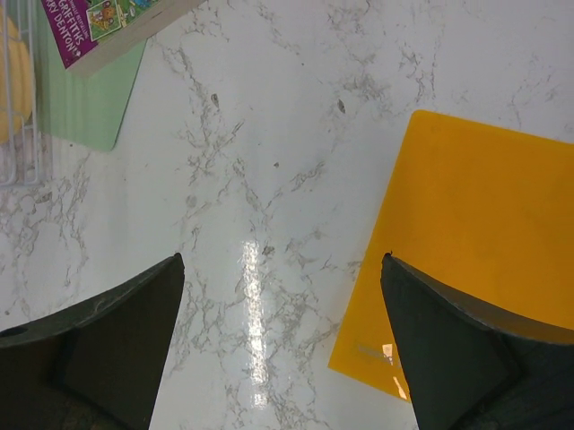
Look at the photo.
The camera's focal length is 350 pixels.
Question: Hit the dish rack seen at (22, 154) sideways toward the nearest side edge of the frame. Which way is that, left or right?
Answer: left

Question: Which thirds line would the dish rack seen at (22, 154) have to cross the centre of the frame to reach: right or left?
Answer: right

